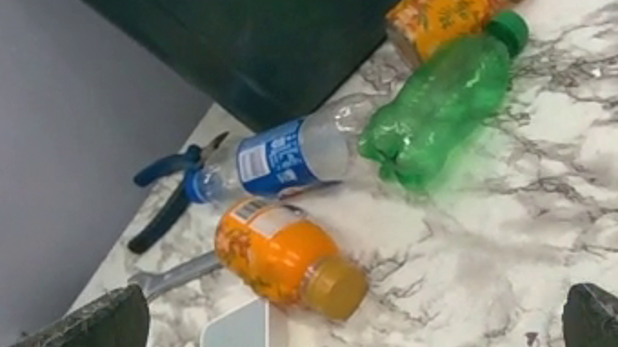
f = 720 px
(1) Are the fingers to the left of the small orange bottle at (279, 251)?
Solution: no
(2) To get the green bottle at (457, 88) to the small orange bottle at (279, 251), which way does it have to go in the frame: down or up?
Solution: down
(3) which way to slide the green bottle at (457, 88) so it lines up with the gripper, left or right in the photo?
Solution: left
